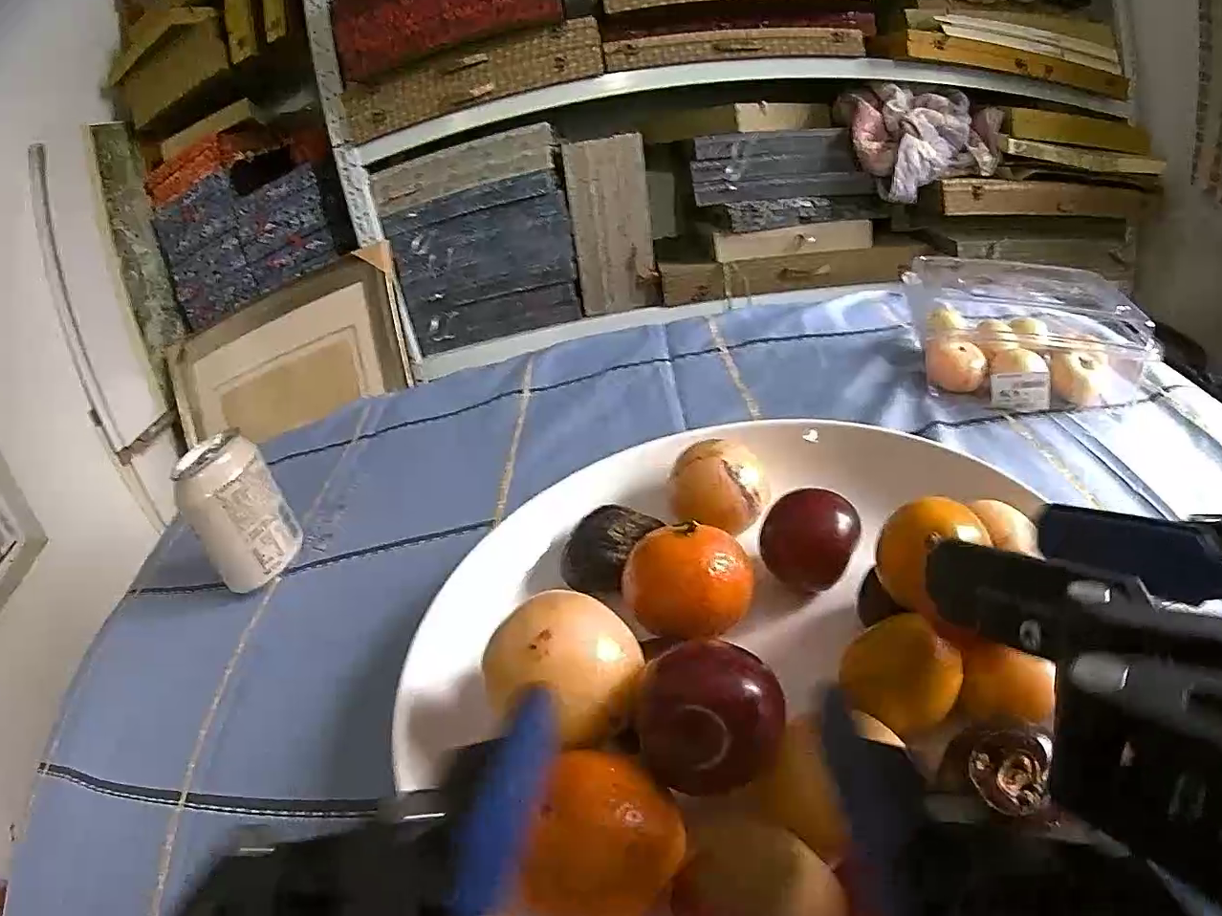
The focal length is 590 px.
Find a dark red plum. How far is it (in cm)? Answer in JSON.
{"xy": [709, 717], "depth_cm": 13.5}
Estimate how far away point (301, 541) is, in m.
0.321
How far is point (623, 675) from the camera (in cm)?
15.1
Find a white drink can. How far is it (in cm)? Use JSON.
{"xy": [240, 516], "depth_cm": 26.7}
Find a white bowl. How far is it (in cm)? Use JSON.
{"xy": [780, 459], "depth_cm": 27.2}
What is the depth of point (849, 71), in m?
0.878
